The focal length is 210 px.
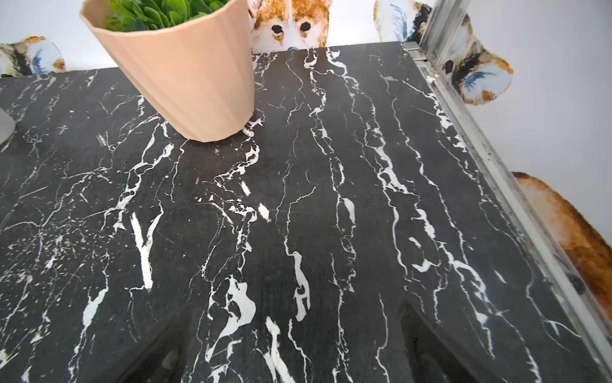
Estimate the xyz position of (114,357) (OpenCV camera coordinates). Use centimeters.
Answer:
(-14.1, 11.8, 16.6)

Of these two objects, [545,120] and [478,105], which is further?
[478,105]

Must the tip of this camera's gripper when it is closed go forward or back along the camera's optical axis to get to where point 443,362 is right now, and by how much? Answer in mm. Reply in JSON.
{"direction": "back", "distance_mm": 23}

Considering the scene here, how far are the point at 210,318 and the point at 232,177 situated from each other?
0.130m

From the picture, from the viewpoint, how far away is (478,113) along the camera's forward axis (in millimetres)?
323

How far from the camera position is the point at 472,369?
2.49 inches

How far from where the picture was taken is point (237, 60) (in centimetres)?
20.3

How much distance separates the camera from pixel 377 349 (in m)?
0.162

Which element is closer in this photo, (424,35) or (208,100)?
(208,100)

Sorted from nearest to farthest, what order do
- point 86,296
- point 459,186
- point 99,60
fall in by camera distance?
point 86,296
point 459,186
point 99,60

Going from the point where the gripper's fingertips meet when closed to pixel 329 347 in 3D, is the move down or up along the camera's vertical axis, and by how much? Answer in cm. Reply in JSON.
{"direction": "down", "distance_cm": 5.9}

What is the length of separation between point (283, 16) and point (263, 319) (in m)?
0.405

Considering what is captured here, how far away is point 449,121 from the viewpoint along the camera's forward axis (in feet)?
0.893

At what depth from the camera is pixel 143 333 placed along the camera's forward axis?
173 mm

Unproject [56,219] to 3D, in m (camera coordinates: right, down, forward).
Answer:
(-0.253, 0.025, 0.224)

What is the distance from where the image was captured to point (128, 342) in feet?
0.557

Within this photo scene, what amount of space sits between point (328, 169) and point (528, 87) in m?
0.271

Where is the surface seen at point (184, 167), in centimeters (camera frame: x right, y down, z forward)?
(-13.2, -2.8, 25.1)

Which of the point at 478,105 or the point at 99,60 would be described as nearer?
the point at 478,105

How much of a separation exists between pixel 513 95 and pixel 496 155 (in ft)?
0.239

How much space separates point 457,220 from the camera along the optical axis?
20.8cm

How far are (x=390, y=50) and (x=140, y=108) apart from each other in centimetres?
39.4

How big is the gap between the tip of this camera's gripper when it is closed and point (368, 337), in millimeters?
104

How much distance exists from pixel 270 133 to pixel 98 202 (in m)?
0.202

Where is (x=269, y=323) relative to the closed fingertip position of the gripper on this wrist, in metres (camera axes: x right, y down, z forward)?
(-0.023, 0.047, 0.078)

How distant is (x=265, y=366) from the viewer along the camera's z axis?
0.524ft

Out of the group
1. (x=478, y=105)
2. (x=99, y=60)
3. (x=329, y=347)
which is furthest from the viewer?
(x=99, y=60)
